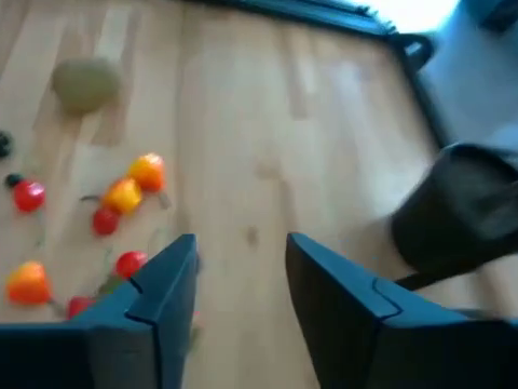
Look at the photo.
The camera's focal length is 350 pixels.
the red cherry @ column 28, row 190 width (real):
0.024 m.
